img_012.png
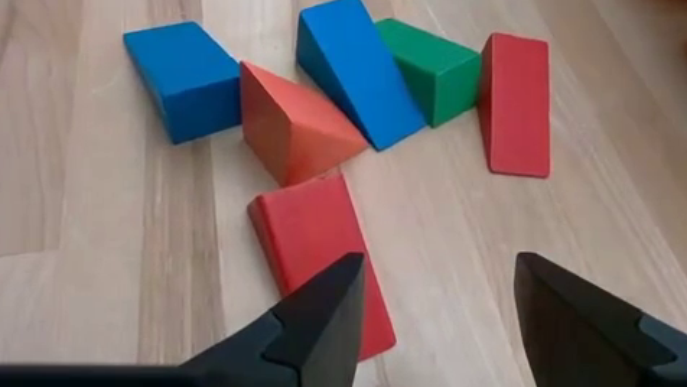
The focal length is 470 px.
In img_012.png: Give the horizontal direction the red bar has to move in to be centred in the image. left
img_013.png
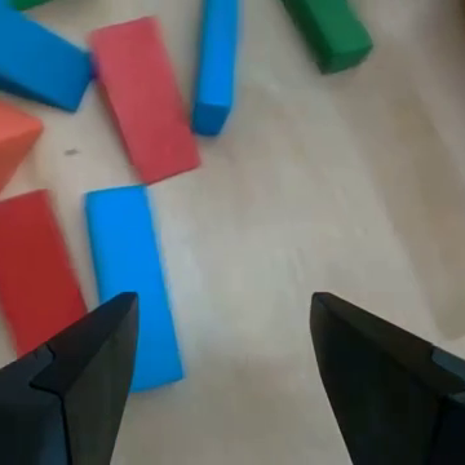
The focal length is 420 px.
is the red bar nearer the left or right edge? left
